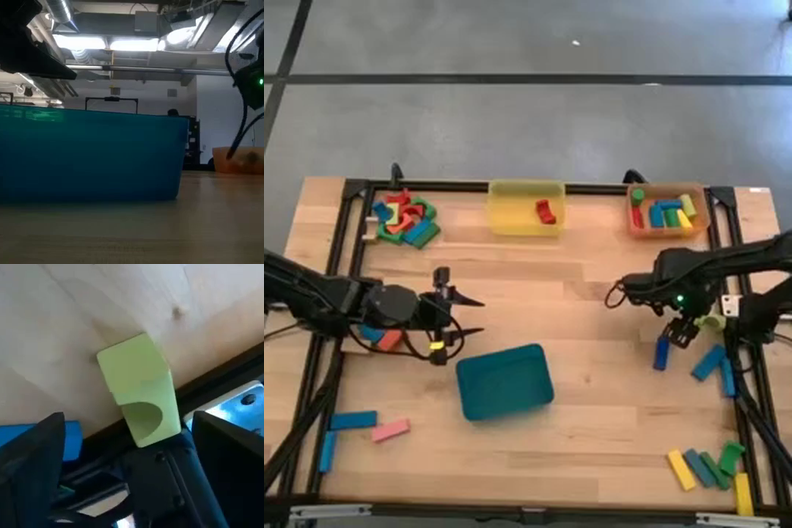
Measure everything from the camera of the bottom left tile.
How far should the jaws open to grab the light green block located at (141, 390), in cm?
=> Just about 2.7 centimetres.
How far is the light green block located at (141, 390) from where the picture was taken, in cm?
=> 11.3 centimetres or so.
